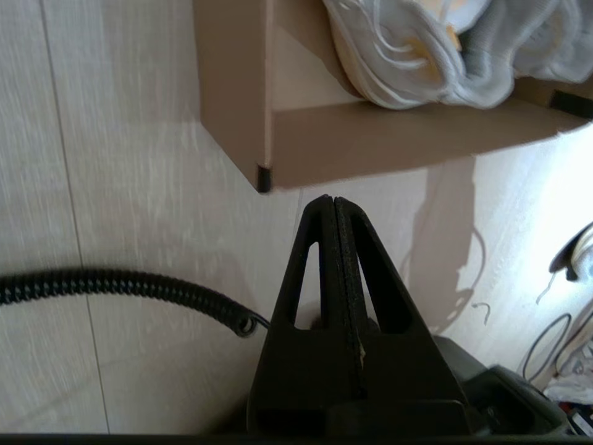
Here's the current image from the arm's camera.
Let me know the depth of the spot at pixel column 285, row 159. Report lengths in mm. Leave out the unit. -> 256
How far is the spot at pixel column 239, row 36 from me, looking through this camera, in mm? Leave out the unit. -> 206
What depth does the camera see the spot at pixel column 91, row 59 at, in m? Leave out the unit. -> 0.253
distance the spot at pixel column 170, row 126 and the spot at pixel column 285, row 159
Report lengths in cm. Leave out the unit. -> 10.2
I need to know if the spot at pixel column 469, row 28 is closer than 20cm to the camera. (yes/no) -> No.
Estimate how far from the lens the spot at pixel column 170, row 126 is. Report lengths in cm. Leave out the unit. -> 29.9
